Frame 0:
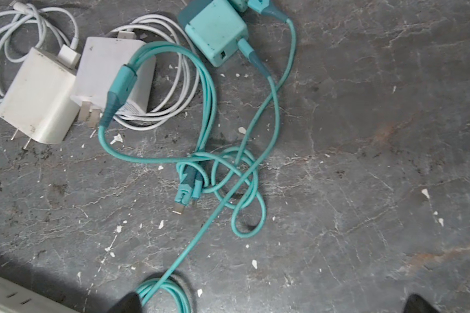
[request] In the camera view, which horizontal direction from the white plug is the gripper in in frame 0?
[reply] right
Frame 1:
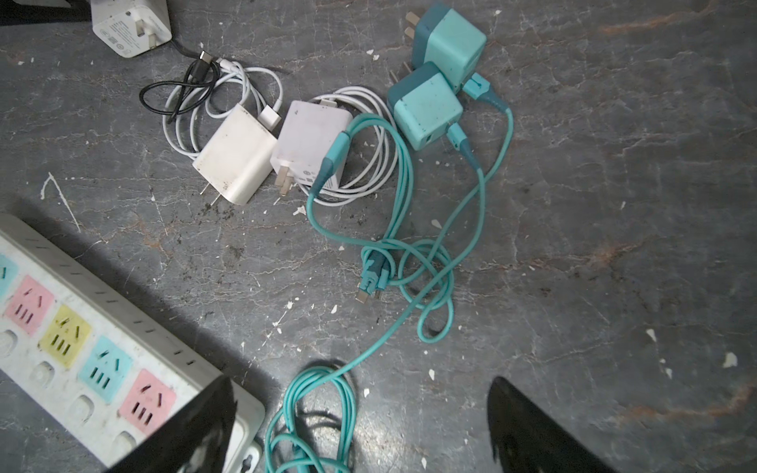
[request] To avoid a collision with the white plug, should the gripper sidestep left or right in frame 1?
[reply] right
